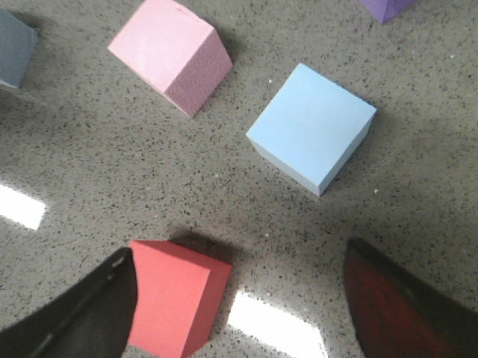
**Question:** After turning this image a quarter turn clockwise, is the purple cube located at (382, 15) below or above the pebbly blue block located at (19, 39)?
**Answer:** below

**Question:** If the robot visits the purple cube located at (382, 15) first and then the pebbly blue block located at (19, 39), which way does it travel between them, left or right?
**Answer:** left

